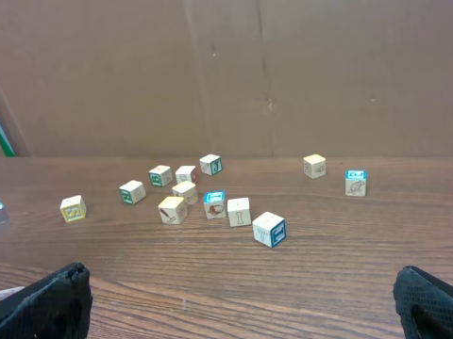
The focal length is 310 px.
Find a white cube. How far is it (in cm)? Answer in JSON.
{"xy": [238, 205], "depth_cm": 43.7}
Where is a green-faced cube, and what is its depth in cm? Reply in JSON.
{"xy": [133, 193], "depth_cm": 53.6}
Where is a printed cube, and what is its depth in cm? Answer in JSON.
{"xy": [269, 222], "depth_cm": 39.0}
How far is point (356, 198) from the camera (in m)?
0.470
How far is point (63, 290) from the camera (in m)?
0.079
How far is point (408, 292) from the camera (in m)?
0.088
